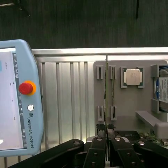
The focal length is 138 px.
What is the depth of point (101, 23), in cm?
122.5
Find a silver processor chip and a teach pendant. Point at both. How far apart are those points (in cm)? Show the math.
Silver processor chip: at (132, 76), depth ≈ 37.0 cm
Teach pendant: at (9, 98), depth ≈ 35.0 cm
Offset across the image ≈ 32.5 cm
Depth offset = 37.0 - 35.0 = 2.0 cm
Total distance = √(offset across the image² + depth offset²) = √(32.5² + 2.0²) = 32.6 cm
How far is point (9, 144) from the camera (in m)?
0.355
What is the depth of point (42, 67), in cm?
38.6
